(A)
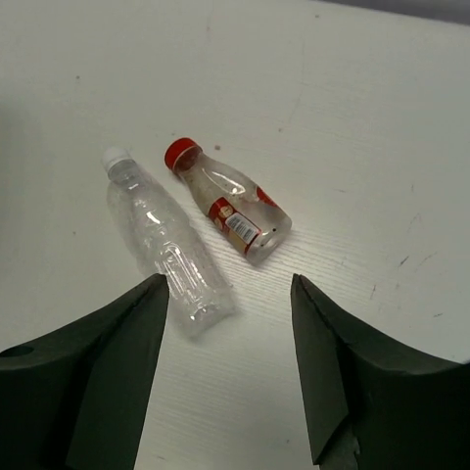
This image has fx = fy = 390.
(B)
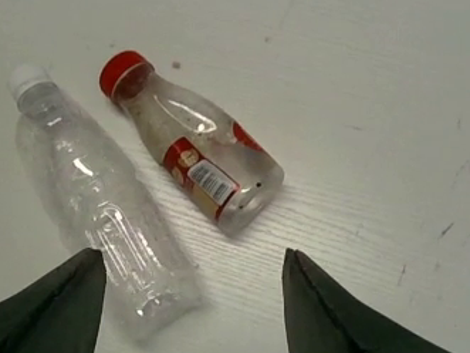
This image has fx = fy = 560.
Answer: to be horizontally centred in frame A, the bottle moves right.
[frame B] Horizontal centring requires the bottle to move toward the right.
